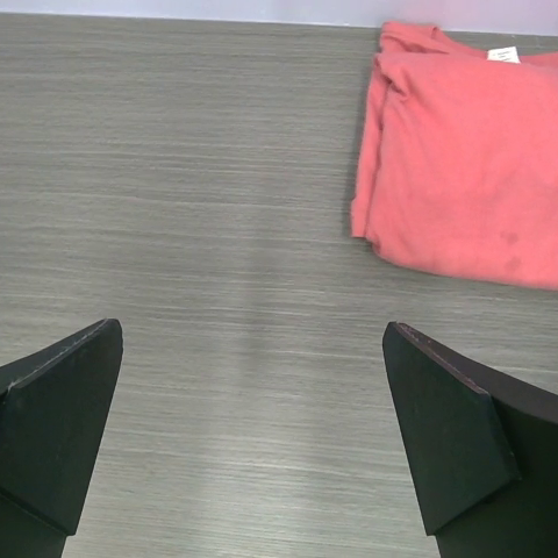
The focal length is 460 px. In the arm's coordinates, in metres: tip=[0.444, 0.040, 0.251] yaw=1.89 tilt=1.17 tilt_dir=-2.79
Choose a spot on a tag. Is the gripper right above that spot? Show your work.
Tag: pixel (503, 55)
Where the gripper would land: (271, 383)
Error right in the image ≈ 0.220 m
Error up in the image ≈ 0.301 m
Image right, in the arm's axes = (cos(yaw), sin(yaw)) = (cos(1.89), sin(1.89)) = (-0.314, 0.949)
Image up, in the arm's axes = (-sin(yaw), cos(yaw)) = (-0.949, -0.314)
Move = error right × image right + error up × image up = 0.220 × (-0.314, 0.949) + 0.301 × (-0.949, -0.314) = (-0.355, 0.114) m
New position = tip + move = (0.444, 0.040) + (-0.355, 0.114) = (0.089, 0.154) m
Distance to move = √((-0.355)² + 0.114²) = 0.373 m
Lined up (within 0.02 m)? 0.373 ≥ 0.02, so no
